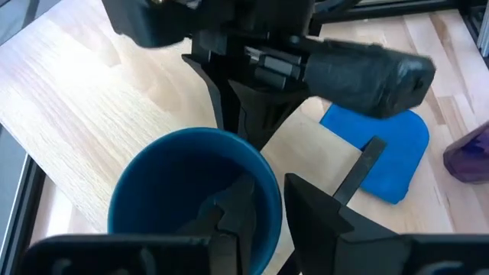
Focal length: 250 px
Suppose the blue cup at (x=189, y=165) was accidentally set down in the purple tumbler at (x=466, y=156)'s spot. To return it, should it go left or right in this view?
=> Left.
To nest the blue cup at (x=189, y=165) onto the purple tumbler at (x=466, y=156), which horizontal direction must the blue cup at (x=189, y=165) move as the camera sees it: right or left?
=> Right.
